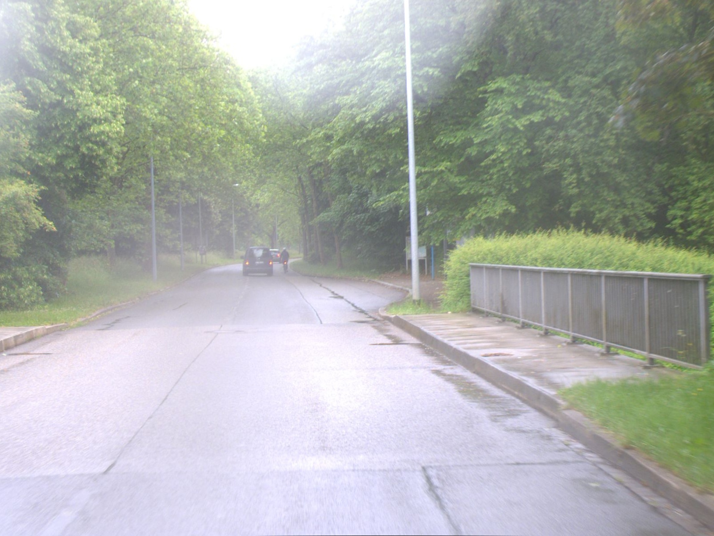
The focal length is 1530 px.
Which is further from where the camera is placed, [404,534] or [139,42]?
[139,42]

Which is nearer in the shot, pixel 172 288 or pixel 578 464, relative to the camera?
pixel 578 464

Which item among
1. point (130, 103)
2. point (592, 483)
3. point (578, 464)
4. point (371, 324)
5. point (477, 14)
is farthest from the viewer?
point (130, 103)

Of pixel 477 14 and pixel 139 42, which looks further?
pixel 139 42

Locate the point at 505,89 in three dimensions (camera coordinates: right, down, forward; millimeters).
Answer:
(3920, -4662, 40219)

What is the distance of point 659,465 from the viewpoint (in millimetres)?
9940

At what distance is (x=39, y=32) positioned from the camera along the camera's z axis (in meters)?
40.2

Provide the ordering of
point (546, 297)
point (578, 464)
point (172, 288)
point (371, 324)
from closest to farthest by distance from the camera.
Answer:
point (578, 464) < point (546, 297) < point (371, 324) < point (172, 288)

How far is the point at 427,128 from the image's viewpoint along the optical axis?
3982cm

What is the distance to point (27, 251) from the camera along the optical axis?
3558 centimetres

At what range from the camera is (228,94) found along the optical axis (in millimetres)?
52196

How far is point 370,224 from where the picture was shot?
79.8 metres

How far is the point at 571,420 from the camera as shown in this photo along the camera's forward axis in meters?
13.0

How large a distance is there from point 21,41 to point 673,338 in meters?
28.1

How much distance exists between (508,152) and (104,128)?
12.1m

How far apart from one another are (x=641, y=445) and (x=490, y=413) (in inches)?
137

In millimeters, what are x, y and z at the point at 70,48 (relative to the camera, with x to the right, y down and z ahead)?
(-7925, -6025, 42393)

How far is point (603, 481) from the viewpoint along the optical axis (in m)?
9.93

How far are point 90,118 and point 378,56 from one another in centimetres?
808

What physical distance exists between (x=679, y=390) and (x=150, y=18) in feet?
128

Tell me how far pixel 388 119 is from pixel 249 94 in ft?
69.3

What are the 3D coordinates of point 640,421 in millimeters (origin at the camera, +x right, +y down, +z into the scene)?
(2080, 1116, 11178)

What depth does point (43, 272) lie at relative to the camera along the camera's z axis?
4116cm
